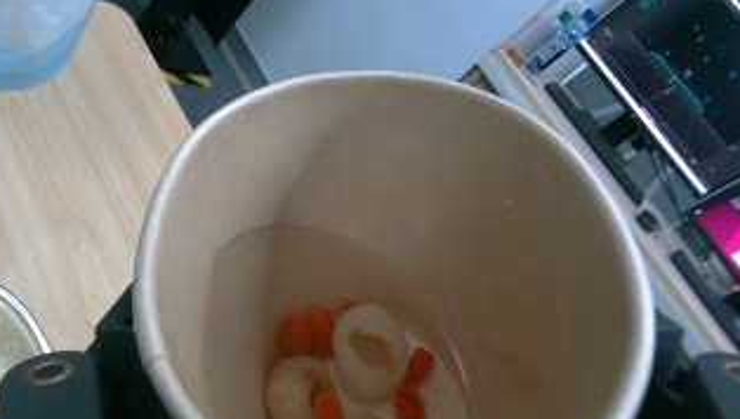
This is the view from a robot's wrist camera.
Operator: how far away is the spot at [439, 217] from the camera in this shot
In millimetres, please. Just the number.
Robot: 124
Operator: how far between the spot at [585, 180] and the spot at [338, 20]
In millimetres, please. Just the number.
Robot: 1662
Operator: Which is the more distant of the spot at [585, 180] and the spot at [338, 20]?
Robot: spot at [338, 20]
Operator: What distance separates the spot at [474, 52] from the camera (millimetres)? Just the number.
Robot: 1453
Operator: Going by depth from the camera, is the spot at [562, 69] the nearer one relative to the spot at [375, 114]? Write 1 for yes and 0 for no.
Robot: 0
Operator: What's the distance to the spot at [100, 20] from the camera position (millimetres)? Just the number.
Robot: 563
